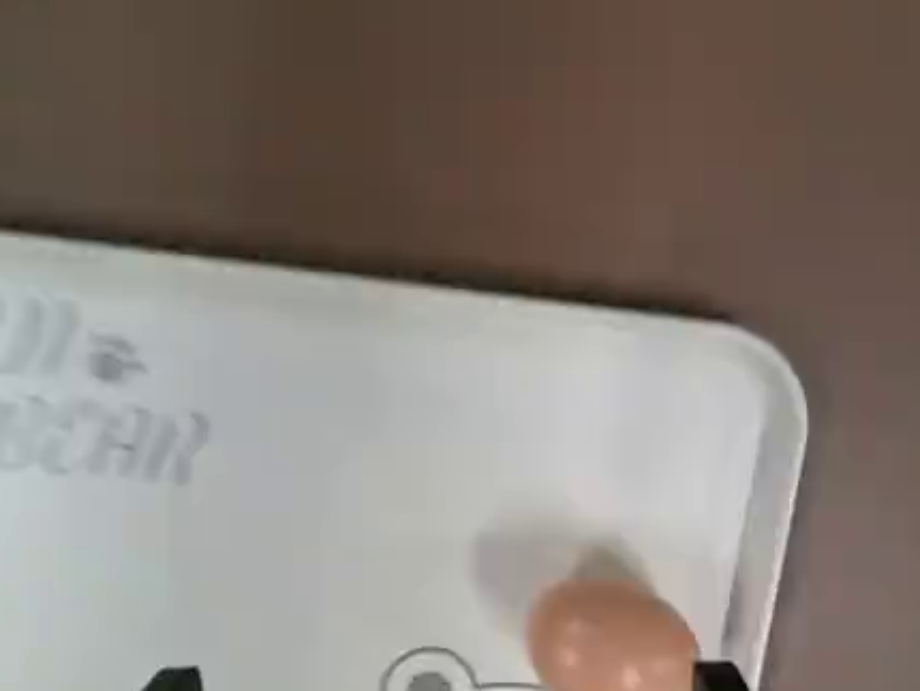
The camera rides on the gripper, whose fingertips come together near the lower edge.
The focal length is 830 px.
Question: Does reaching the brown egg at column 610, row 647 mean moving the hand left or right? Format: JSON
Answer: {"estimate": "right"}

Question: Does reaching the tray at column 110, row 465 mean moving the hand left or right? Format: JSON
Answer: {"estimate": "left"}

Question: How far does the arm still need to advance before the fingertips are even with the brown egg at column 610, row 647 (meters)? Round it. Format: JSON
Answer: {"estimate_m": 0.09}

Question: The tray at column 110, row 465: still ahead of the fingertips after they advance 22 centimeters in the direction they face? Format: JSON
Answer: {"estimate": false}

